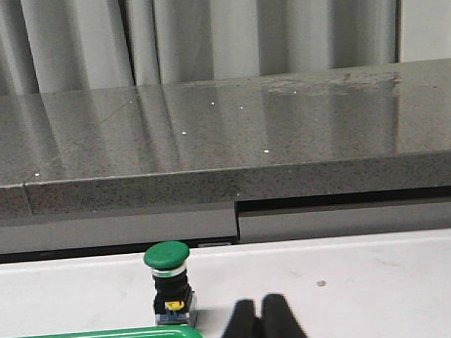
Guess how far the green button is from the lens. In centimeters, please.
39.5
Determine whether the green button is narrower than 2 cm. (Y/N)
N
